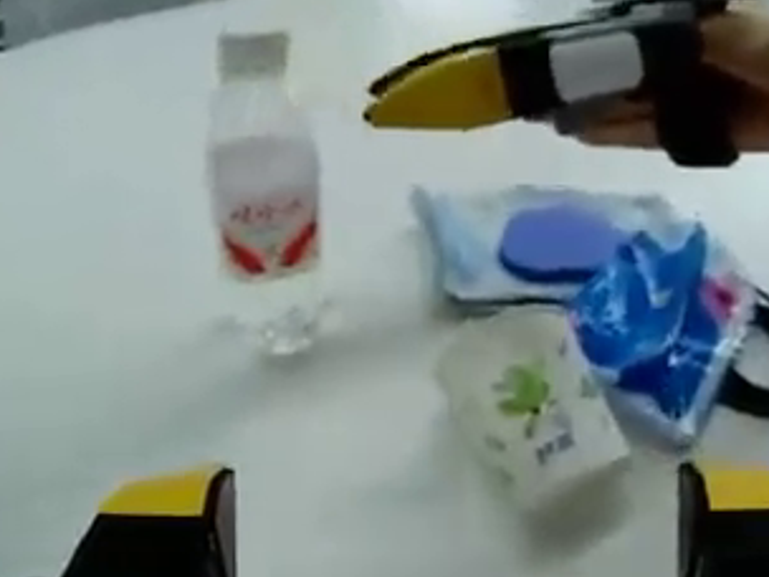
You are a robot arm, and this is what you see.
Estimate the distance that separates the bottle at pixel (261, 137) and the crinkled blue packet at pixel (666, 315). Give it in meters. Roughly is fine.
0.24
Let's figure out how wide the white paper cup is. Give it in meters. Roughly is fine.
0.06
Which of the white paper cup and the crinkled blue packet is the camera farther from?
crinkled blue packet
